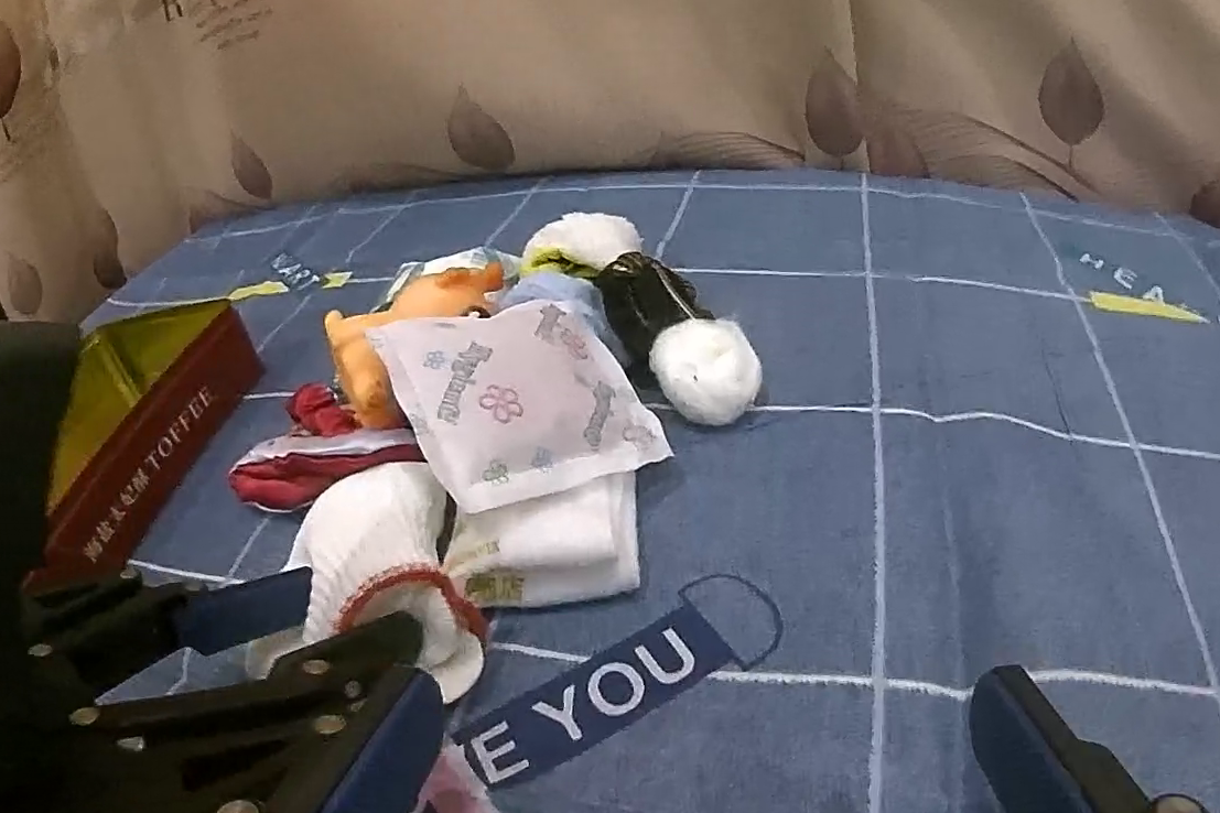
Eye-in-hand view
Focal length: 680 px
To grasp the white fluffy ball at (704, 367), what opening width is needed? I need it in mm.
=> 41 millimetres
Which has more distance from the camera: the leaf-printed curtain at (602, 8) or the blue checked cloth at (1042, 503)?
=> The leaf-printed curtain
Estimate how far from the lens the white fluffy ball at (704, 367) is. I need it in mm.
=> 267 millimetres
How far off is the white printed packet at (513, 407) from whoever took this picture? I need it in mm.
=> 213 millimetres
